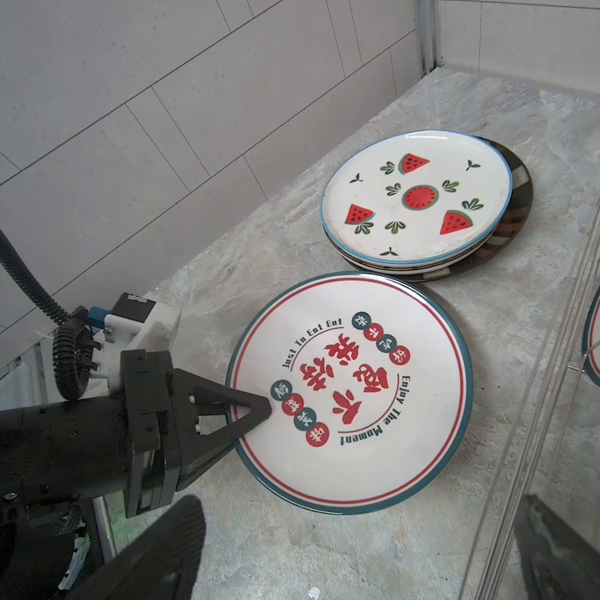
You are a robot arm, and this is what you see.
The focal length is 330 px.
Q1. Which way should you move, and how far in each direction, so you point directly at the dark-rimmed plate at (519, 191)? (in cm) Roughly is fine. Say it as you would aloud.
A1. Right eighteen centimetres, up four centimetres.

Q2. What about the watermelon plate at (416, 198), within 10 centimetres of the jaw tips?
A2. No.

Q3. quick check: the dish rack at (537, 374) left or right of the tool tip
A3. Right.

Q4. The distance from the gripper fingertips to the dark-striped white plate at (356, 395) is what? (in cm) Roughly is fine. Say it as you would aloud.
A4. Twenty-one centimetres.

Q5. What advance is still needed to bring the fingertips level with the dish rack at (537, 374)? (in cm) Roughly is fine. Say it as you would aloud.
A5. Seventeen centimetres.

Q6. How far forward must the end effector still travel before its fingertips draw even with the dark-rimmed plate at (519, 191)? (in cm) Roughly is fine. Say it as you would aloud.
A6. Thirty-one centimetres.

